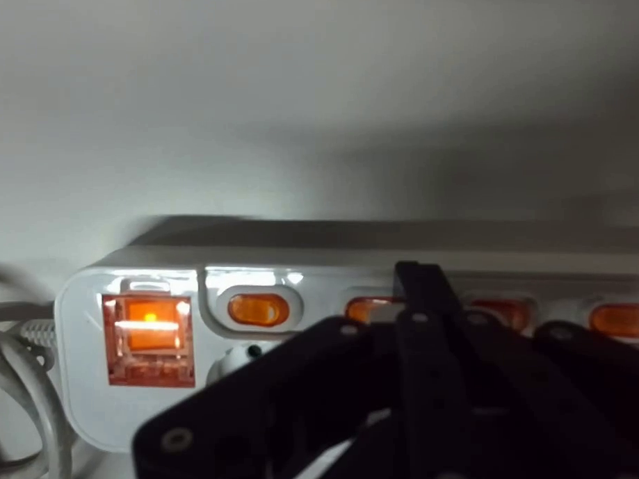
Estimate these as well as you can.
- Say how far the surface at (551, 338) is from the surface at (239, 33).
- 14.8 cm
- What is the direct line distance between the surface at (585, 425) and the surface at (121, 338)?
- 15.3 cm
- How far is the surface at (239, 33) from where the picture was taken?
- 18.9 cm
